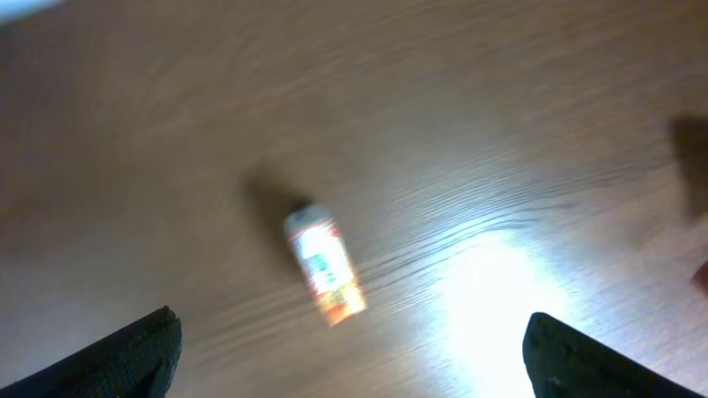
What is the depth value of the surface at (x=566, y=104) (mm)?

308 mm

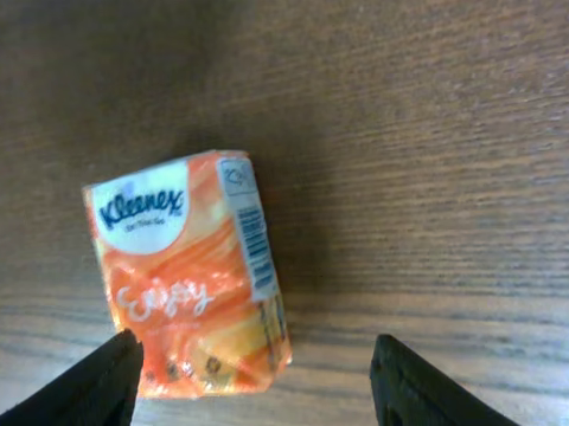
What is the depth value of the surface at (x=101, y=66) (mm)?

150 mm

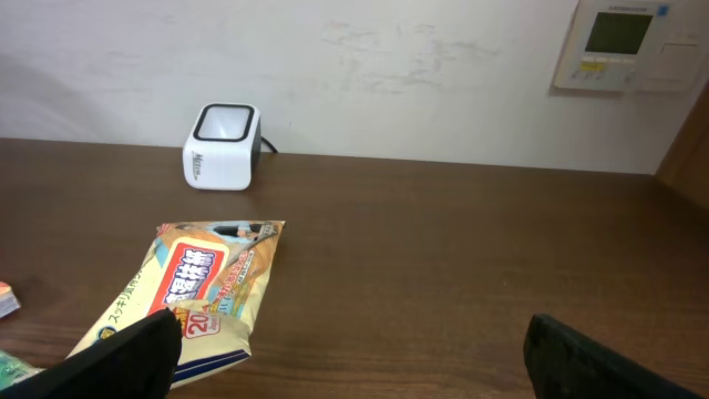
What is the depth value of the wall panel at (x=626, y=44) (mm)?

528 mm

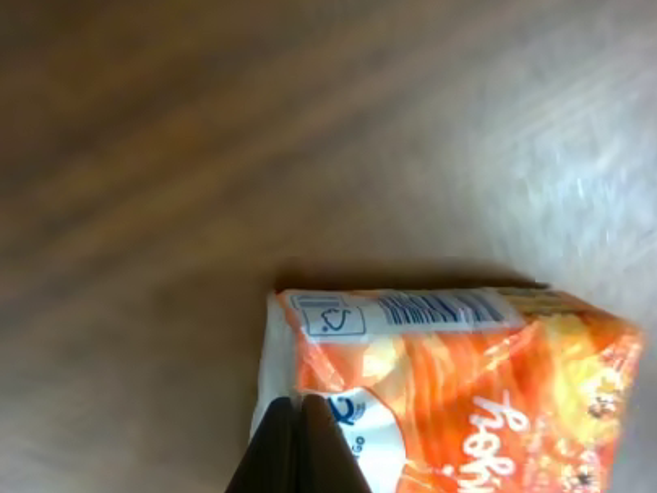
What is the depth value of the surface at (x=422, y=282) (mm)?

119 mm

